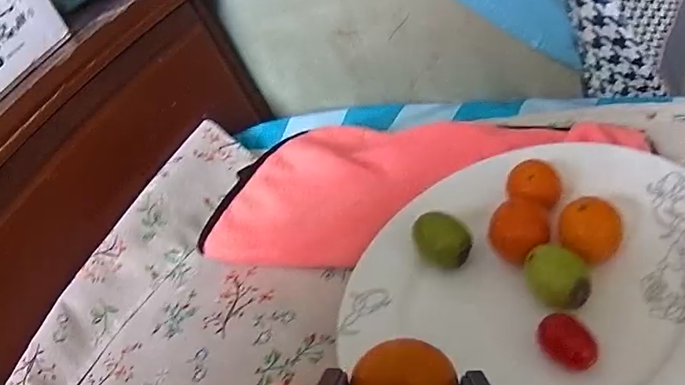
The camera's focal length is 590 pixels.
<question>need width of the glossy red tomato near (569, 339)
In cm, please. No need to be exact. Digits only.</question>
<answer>2</answer>
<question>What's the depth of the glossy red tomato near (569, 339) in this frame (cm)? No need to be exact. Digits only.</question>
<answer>24</answer>
